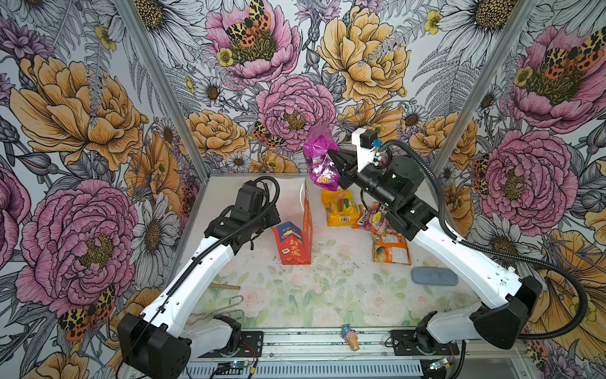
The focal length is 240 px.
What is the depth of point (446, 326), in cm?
58.5
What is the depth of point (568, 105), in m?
0.627
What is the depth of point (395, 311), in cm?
82.2
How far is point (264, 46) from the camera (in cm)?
82.8
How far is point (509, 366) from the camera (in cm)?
73.7
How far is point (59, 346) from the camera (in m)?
0.545
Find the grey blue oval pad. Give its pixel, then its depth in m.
(417, 273), 0.896 m
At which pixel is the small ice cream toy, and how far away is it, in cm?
(351, 337), 74.2 cm
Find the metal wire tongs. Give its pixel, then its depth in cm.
(212, 313), 81.4 cm
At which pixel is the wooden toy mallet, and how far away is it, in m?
(213, 285), 0.871 m
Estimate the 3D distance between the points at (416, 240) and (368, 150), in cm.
21.5
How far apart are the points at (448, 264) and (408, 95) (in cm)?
73.4
